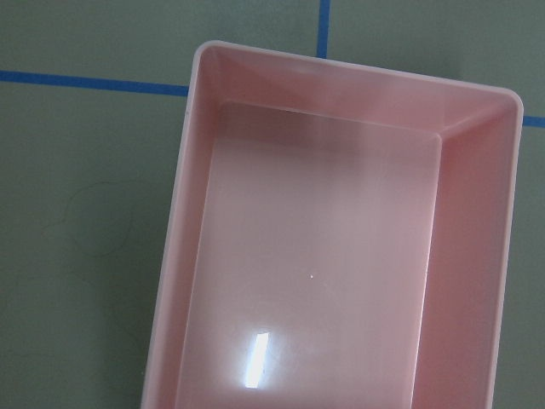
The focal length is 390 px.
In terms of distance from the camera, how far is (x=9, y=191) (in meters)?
0.36

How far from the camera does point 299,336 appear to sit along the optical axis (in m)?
0.37

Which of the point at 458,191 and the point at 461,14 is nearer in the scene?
the point at 458,191

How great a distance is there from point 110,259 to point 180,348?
10.5cm

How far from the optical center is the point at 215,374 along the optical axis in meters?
0.37

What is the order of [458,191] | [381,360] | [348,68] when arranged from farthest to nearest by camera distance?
[381,360]
[458,191]
[348,68]

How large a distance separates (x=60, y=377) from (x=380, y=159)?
1.196 ft

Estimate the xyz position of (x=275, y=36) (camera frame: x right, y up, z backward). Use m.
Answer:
(0.002, 0.164, -0.386)

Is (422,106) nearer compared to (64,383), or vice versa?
(422,106)

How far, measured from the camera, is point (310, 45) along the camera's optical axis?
0.39m

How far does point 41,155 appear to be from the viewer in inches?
14.49

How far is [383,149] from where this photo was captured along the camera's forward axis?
1.271ft

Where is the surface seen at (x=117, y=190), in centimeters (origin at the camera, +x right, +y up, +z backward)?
(-14.7, 1.2, -37.1)

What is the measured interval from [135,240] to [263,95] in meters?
0.18

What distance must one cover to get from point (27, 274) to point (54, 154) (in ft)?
0.37

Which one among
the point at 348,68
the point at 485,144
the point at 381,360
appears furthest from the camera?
the point at 381,360

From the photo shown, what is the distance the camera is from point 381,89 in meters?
0.32

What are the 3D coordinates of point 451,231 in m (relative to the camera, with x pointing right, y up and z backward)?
(0.162, -0.026, -0.358)

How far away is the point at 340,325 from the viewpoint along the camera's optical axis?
0.38 m

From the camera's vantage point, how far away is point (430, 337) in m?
0.37

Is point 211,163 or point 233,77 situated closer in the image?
point 233,77

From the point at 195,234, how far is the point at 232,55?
15.6cm

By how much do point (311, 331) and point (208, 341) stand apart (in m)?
0.10
